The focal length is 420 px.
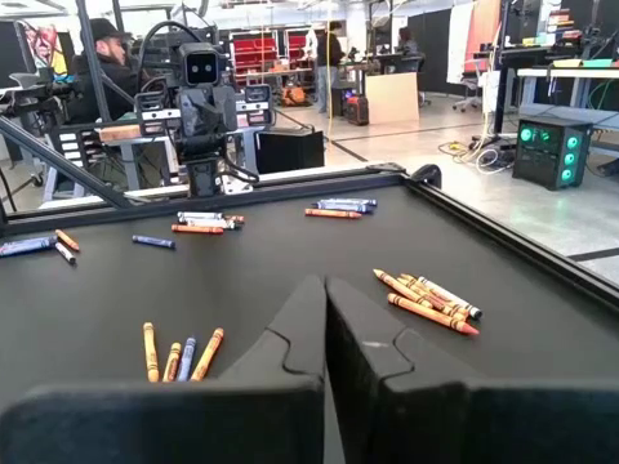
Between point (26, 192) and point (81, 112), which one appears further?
point (26, 192)

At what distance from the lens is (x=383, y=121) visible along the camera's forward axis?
5203 mm

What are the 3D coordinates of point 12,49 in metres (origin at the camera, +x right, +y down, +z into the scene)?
(-3.414, -2.098, 4.559)

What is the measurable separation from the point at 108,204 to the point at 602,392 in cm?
75.5

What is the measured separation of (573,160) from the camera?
2.979 meters

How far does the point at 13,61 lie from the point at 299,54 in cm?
334.5

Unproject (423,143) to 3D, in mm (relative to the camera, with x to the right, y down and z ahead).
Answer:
(1101, -858, 4126)

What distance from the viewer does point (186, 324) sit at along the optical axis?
1.360ft

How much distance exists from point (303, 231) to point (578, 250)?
82.91 inches

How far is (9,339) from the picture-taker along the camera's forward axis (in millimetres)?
404

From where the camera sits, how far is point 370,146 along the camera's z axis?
166.29 inches

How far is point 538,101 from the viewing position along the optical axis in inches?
135.19

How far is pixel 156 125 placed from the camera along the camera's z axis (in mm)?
563

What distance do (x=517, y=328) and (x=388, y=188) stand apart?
41.4 centimetres

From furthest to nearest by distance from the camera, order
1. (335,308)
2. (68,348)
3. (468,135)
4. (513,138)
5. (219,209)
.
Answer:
(468,135) → (513,138) → (219,209) → (68,348) → (335,308)

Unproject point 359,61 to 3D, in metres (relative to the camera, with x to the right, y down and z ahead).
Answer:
(0.601, -2.088, 5.138)

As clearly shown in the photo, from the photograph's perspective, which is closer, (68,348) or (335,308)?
(335,308)

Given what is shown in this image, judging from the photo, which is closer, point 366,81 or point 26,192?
point 26,192

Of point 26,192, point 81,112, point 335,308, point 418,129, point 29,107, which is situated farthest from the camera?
point 418,129

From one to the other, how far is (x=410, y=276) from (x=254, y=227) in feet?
0.867

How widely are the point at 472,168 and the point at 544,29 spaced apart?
127.4 centimetres

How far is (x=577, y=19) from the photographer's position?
3.529m

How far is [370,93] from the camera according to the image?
16.489ft
